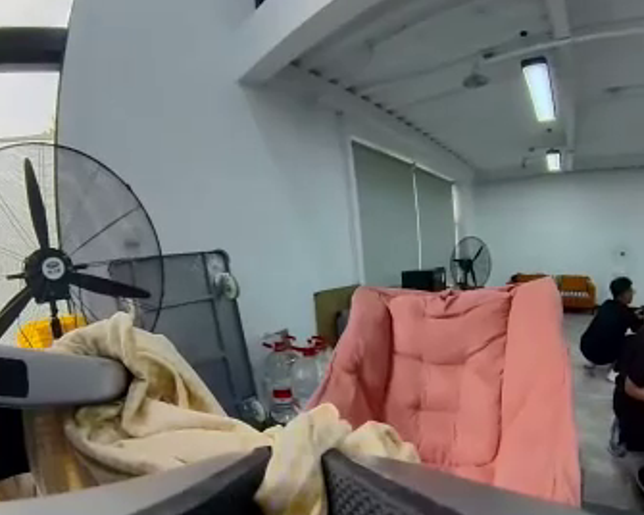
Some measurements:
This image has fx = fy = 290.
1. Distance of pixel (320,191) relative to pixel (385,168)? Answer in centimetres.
I get 140.7 centimetres.
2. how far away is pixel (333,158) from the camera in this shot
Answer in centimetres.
I'd estimate 273.8 centimetres.
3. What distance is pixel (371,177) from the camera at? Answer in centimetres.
Approximately 334.6 centimetres.
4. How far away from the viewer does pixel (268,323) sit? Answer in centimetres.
About 204.7 centimetres.
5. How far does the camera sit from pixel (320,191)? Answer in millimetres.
Depth: 2566 millimetres.
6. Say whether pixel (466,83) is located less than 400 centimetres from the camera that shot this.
Yes.
